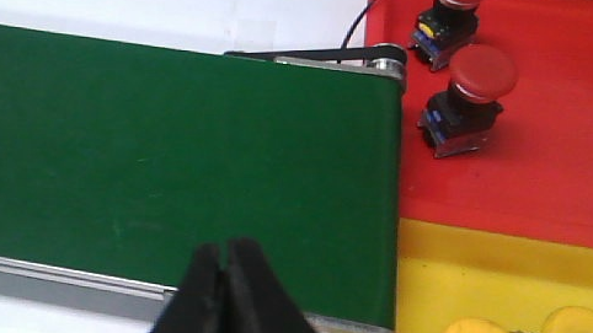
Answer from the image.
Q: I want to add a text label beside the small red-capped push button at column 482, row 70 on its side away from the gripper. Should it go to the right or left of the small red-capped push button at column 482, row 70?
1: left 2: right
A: 2
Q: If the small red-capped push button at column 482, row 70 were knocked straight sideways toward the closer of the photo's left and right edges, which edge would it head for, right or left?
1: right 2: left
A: 1
